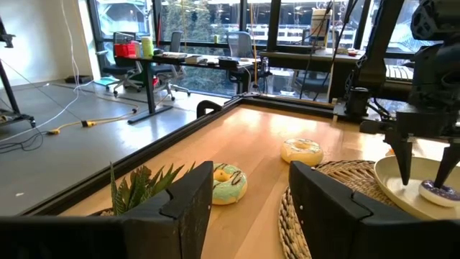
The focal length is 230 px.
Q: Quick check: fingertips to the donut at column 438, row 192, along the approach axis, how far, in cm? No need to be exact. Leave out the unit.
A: 19
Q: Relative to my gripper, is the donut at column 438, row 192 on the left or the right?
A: right
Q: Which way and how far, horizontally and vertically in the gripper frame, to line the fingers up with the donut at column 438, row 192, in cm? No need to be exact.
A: right: 29 and down: 14
